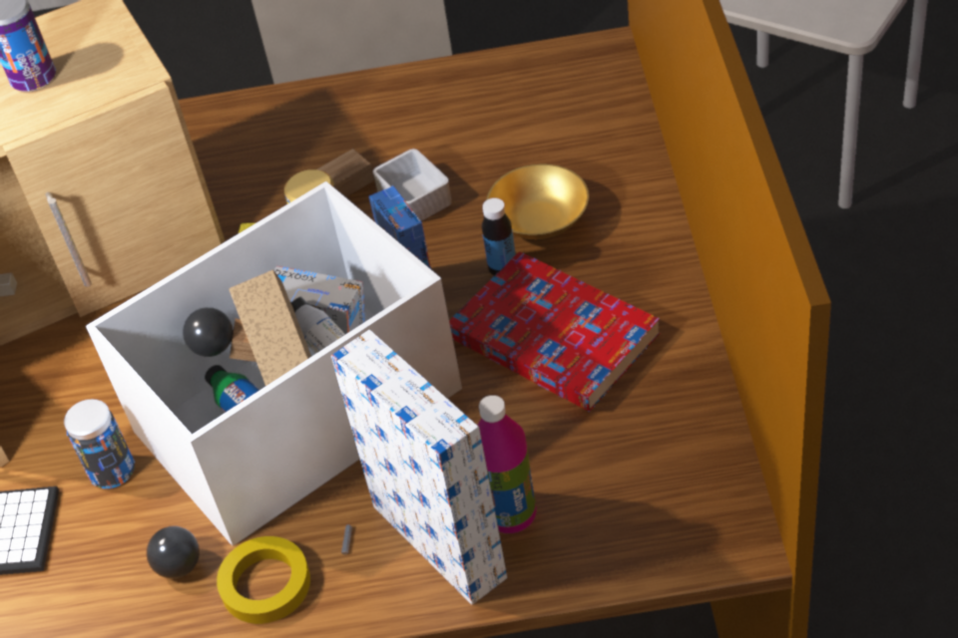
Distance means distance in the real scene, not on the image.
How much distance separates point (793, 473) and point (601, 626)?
1.161 metres

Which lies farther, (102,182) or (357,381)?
(102,182)

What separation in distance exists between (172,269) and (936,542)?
1.498m

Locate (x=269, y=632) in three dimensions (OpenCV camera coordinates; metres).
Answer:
(-0.257, 0.387, 1.920)

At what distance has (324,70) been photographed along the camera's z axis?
362.6 cm

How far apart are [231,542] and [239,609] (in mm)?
118

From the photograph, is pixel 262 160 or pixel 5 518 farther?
pixel 262 160

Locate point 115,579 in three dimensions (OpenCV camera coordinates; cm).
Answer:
(-46.7, 33.5, 200.1)

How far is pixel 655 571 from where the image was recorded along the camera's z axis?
191.4 cm

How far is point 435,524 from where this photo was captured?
1.847m

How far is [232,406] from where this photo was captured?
2.078 meters

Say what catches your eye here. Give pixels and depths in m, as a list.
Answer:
- bowl [541,199]: 2.380 m
- book [554,330]: 2.161 m

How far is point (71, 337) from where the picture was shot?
2.305 meters

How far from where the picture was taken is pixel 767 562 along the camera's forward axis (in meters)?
1.904

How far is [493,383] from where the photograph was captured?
214.9 centimetres

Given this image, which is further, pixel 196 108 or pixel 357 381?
pixel 196 108

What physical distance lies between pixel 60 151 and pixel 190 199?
22.3cm

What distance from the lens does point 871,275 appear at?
335.5 centimetres
